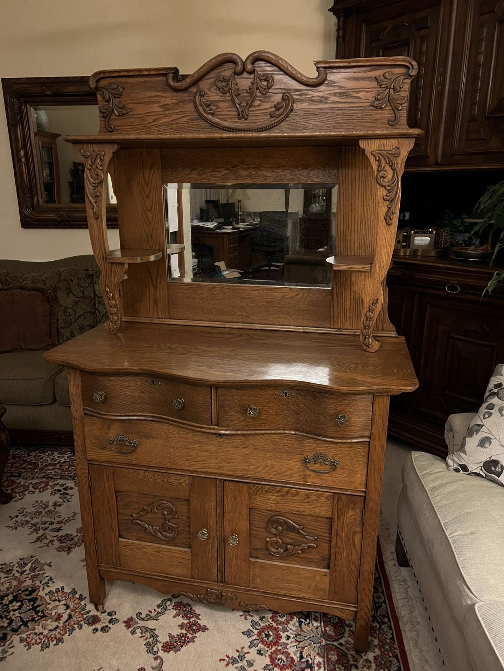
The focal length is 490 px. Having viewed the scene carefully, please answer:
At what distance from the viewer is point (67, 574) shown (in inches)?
75.4

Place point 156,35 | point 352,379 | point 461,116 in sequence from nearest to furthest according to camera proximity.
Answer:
1. point 352,379
2. point 461,116
3. point 156,35

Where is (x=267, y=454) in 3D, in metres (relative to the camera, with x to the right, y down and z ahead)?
(0.05, 0.36, 1.48)

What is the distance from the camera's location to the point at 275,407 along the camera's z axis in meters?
1.43

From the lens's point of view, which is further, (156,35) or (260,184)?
(156,35)

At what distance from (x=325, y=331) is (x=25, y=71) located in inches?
104

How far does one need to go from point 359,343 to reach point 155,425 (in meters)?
0.72

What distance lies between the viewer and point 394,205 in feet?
4.75

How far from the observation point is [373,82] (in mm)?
1456

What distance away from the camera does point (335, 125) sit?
1.50 metres

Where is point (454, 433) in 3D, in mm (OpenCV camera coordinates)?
(735, 358, 1772)

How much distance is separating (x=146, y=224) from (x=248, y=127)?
527mm

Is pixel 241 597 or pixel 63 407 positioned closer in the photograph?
pixel 241 597

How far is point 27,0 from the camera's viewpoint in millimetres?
2885

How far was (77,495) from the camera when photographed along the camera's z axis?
244 cm

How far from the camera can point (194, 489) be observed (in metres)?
1.57

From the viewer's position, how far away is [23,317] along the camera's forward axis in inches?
115

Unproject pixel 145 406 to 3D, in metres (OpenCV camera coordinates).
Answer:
(-0.33, 0.22, 1.54)

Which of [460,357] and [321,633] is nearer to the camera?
[321,633]

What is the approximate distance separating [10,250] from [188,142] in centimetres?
226

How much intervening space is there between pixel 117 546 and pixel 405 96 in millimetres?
1733

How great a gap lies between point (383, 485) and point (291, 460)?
1.20m

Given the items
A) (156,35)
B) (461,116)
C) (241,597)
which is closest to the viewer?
(241,597)
